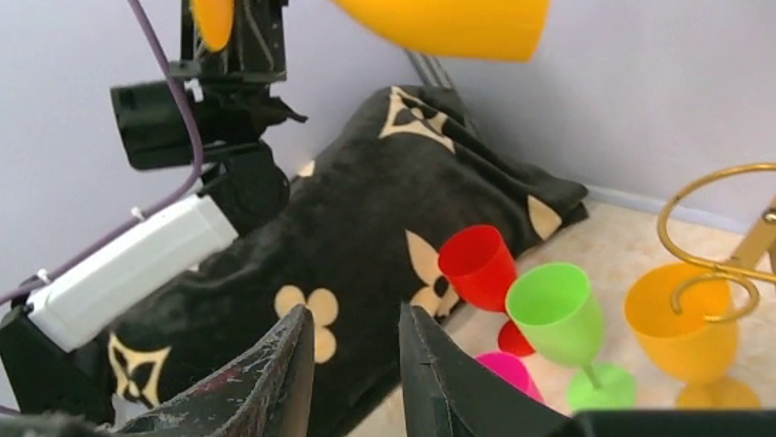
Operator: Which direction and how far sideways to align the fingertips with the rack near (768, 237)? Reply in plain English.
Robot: The lateral shift required before the jaws line up with the rack is 0.189 meters to the right.
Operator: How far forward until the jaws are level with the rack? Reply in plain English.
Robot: Measured along the approach axis, the fingertips are short of the rack by 0.085 meters.
